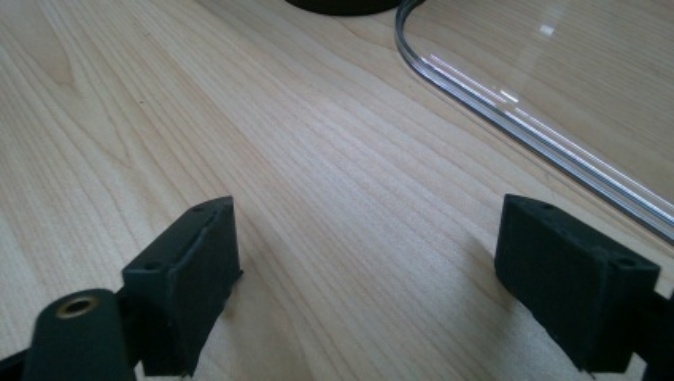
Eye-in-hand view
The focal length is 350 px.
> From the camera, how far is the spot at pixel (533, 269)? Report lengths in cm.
7.5
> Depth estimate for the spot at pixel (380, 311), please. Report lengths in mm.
96
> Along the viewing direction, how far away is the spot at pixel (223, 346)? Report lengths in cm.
9.2
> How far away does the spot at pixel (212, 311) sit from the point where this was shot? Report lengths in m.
0.071
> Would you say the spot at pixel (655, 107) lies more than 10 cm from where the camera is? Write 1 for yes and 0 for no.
1
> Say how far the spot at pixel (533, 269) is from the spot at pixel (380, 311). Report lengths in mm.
41
